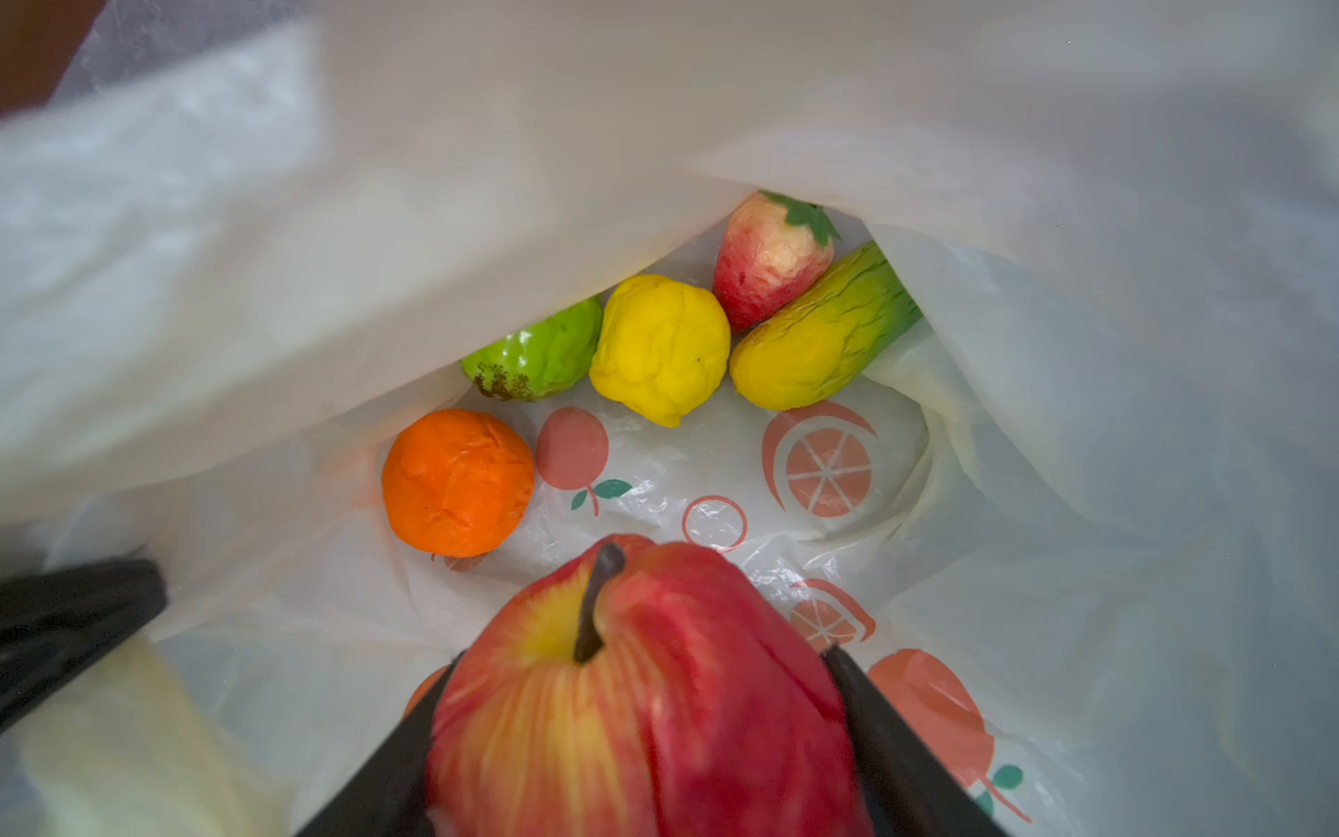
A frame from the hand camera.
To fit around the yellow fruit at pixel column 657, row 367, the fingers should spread 60 mm.
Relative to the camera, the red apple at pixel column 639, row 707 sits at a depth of 64 mm.
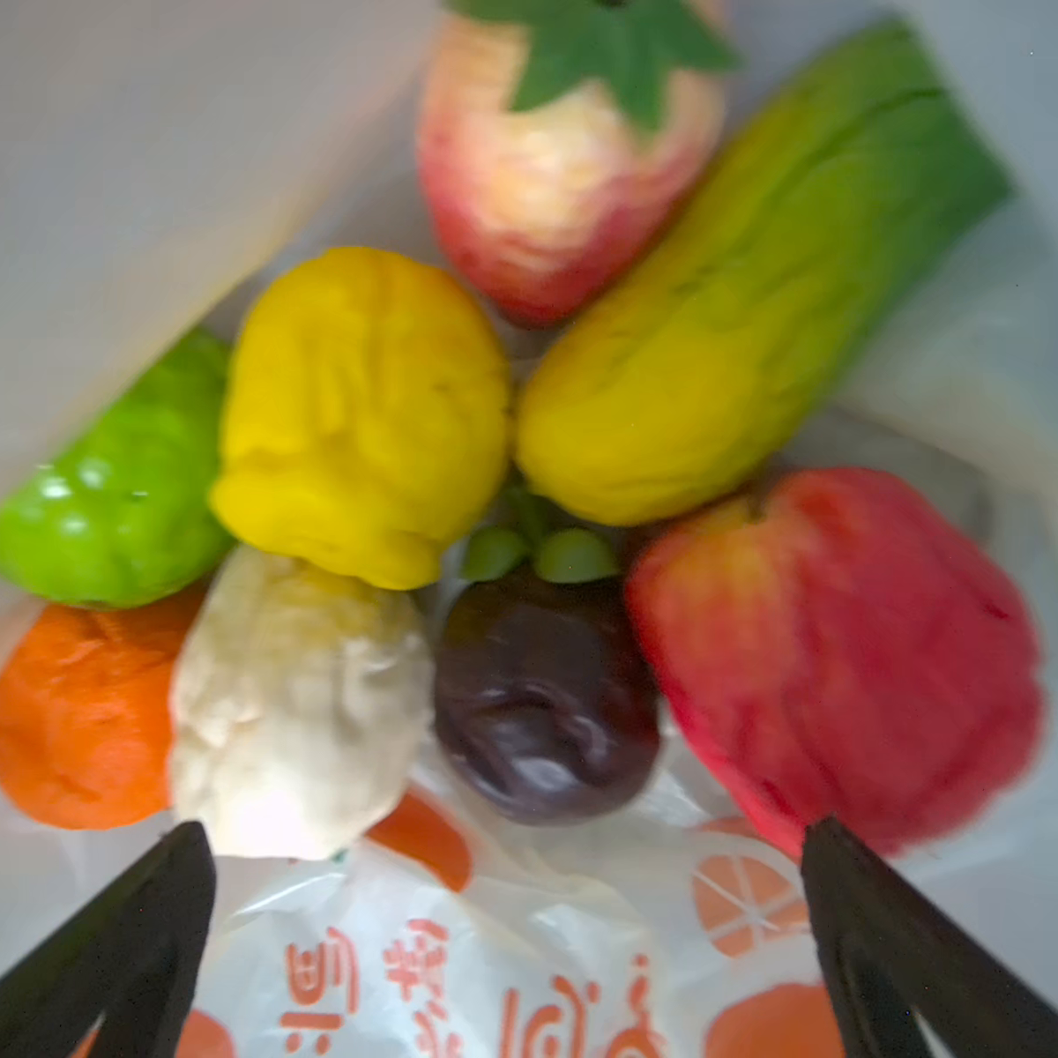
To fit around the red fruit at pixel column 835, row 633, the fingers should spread 62 mm.
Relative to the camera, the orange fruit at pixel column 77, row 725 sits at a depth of 155 mm.
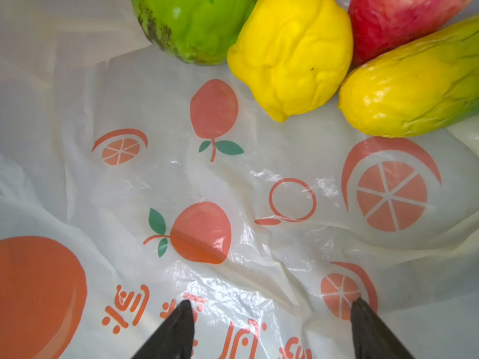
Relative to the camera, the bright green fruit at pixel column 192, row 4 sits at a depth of 129 mm.
